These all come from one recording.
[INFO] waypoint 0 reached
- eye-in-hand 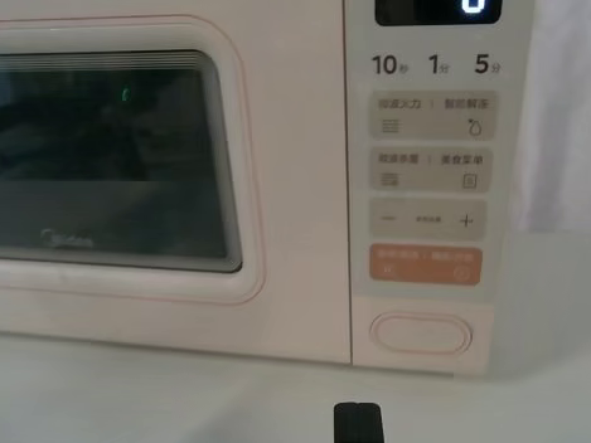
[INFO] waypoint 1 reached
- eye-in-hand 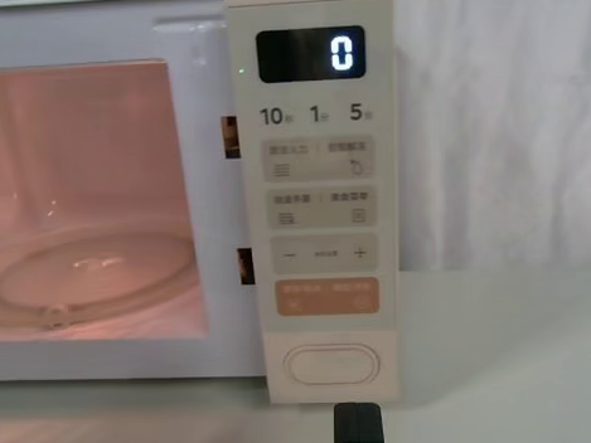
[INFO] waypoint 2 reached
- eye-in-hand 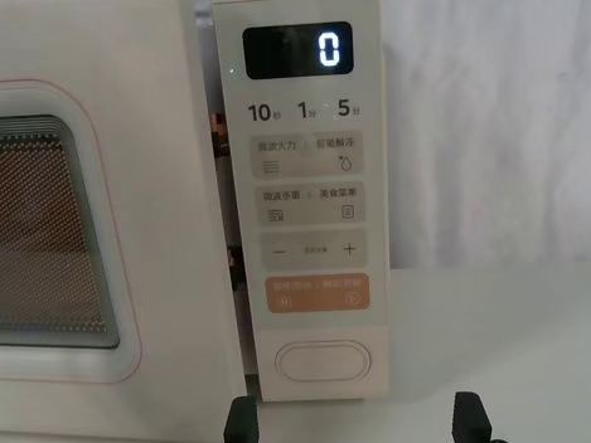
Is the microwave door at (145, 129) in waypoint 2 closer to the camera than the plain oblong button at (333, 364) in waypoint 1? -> Yes.
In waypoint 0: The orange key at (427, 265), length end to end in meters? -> 0.059
